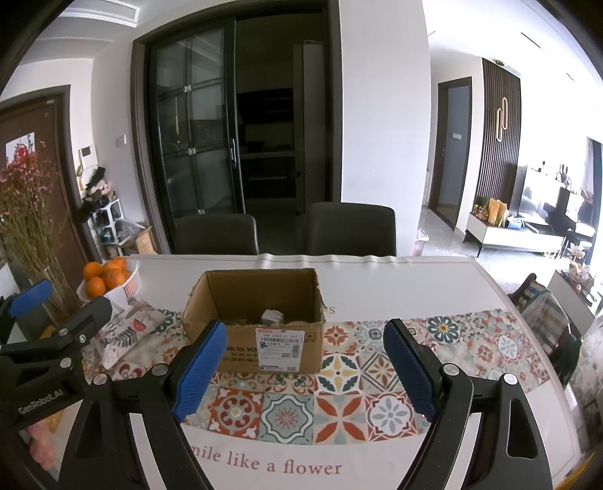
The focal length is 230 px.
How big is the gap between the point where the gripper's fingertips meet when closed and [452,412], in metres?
0.091

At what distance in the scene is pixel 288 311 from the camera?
518mm

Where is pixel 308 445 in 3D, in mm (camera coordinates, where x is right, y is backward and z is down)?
(7, -295, 307)

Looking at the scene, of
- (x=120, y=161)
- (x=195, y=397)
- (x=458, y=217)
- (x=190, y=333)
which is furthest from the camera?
(x=458, y=217)

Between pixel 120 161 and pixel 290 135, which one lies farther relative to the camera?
pixel 290 135

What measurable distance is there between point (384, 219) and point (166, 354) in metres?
0.889

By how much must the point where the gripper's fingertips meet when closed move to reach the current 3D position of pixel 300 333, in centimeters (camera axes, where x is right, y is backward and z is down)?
(-0.7, -21.7, 7.7)

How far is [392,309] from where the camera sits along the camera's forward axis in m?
0.568

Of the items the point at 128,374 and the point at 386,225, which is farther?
the point at 386,225

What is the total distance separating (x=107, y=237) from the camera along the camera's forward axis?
1510mm

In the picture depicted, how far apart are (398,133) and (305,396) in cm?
153.3

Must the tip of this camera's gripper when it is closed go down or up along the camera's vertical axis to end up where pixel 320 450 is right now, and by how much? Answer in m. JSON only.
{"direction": "down", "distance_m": 0.276}

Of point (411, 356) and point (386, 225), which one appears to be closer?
point (411, 356)

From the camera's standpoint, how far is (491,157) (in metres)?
1.853

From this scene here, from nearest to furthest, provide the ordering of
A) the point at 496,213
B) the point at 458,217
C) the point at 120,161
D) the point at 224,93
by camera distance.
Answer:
the point at 224,93 < the point at 120,161 < the point at 496,213 < the point at 458,217

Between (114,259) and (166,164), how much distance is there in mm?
1256

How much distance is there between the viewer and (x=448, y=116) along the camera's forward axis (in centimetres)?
267.0

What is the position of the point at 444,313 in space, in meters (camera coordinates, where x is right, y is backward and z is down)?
(0.380, -0.537, 0.145)

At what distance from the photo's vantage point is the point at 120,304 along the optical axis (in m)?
0.439

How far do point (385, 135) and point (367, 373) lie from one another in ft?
4.639

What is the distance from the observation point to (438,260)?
29.86 inches

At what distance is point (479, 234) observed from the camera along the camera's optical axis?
206.4 cm

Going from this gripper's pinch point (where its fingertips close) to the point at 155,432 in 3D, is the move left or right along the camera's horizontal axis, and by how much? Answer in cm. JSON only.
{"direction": "left", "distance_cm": 4.7}

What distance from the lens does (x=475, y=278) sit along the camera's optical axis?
653 millimetres

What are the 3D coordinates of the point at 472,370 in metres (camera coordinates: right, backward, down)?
(0.375, -0.375, 0.247)

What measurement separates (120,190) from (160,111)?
2.543ft

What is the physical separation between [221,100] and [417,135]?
1374mm
